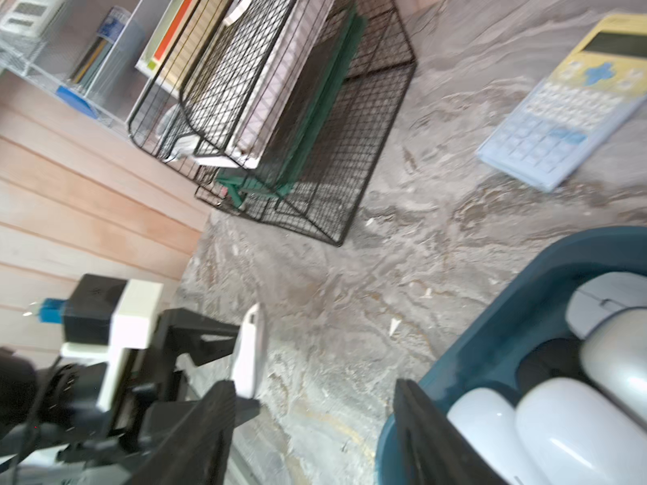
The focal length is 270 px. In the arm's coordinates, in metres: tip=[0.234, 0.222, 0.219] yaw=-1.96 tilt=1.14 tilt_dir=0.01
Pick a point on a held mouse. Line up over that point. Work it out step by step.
Held mouse: pixel (249, 357)
Going straight down, the gripper lands at: (465, 404)
Offset right in the image ≈ -0.111 m
Offset up in the image ≈ 0.027 m
Image right, in the arm's axes = (cos(yaw), sin(yaw)) = (cos(-1.96), sin(-1.96)) = (-0.379, -0.925)
Image up, in the arm's axes = (-sin(yaw), cos(yaw)) = (0.925, -0.379)
Move = offset right * image right + offset up * image up = -0.111 * (-0.379, -0.925) + 0.027 * (0.925, -0.379) = (0.067, 0.092) m
Target = tip + move = (0.234, 0.222) + (0.067, 0.092) = (0.301, 0.314) m
Distance to move = sqrt(0.067^2 + 0.092^2) = 0.114 m
Lined up to begin with (within 0.02 m)? 0.114 >= 0.02, so no
